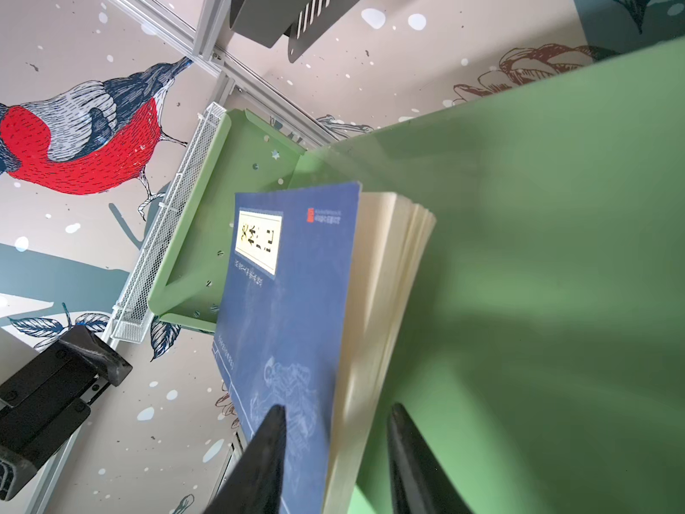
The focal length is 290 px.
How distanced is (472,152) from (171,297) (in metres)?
0.268

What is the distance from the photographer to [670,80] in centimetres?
8.9

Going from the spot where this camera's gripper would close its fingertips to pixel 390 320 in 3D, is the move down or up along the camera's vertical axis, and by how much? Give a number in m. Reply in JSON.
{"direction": "up", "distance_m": 0.025}

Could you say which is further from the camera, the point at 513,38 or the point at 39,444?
the point at 513,38

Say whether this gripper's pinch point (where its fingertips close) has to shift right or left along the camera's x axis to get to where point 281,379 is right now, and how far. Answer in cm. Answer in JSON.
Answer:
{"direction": "left", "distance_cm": 2.8}

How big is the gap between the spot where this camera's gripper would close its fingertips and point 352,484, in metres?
0.048

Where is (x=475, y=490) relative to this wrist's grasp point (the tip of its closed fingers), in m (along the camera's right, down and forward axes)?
(0.047, 0.023, 0.003)

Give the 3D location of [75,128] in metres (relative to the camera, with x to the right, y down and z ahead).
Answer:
(-0.492, -0.222, 0.515)

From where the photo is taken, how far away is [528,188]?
11.3cm

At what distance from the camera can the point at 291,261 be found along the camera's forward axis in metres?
0.156

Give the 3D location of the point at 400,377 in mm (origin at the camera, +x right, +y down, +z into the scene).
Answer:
(26, 51, 133)

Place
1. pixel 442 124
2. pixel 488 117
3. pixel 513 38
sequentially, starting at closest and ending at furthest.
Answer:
1. pixel 488 117
2. pixel 442 124
3. pixel 513 38

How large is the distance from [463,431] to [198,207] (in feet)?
0.836

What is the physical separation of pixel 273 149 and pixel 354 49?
0.274 meters

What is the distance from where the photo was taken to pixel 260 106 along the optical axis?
26.18 inches

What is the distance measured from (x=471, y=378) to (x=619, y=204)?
7.1 centimetres

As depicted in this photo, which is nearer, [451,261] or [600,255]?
[600,255]

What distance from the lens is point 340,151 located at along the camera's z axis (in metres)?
0.244

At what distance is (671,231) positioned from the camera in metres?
0.079

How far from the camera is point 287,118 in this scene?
692 millimetres

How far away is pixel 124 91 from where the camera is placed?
0.541 metres

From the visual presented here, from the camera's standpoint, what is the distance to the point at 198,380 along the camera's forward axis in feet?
2.339

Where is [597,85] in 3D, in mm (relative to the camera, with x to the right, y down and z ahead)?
(91, -57, 104)

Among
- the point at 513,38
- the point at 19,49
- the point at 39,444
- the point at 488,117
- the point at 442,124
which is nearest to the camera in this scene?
the point at 488,117

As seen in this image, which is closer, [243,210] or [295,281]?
[295,281]

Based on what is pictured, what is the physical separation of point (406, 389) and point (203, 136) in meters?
0.631

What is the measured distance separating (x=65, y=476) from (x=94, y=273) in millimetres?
410
